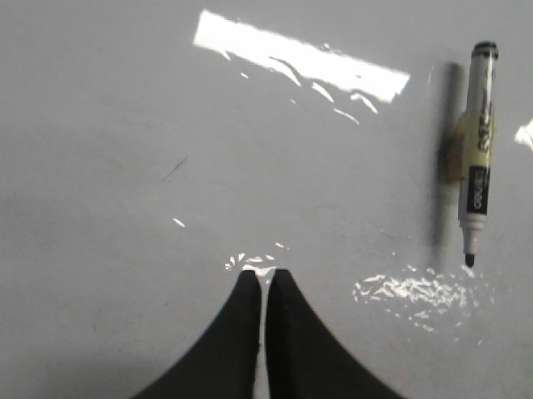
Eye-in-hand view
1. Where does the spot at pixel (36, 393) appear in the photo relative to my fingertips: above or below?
The spot at pixel (36, 393) appears below the fingertips in the photo.
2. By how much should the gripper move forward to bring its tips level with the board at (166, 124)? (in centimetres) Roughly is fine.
The board at (166, 124): 11 centimetres.
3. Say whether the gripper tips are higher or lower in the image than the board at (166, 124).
The gripper tips are lower in the image.
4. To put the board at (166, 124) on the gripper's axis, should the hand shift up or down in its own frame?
Move up.
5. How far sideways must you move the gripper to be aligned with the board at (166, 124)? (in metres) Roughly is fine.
My estimate is 0.05 metres left.
